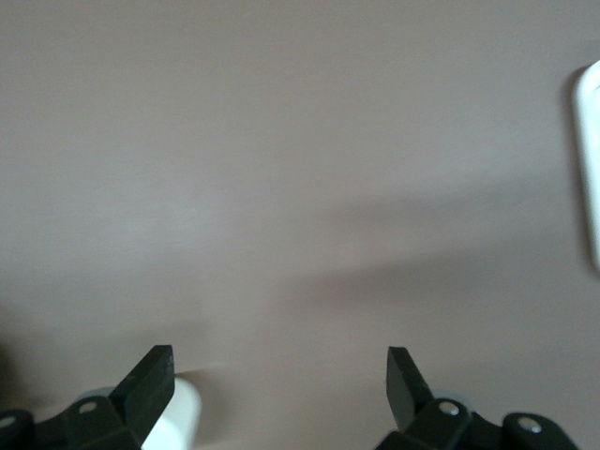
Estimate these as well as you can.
The surface at (388, 179) appears at a camera distance of 359 mm.
Seen from the camera, the surface at (311, 236) lies at a depth of 359 mm.
Along the camera's viewing axis, the surface at (52, 21) is 346 mm out.
Measured from the camera, the surface at (314, 257) is 360 mm away.
The estimated depth of the surface at (543, 317) from the camera is 368 mm.
In the real scene, the surface at (311, 236) and the surface at (314, 257) are separated by 21 mm, point to point.
The distance from the camera to the surface at (540, 386) comes out to 370 mm.
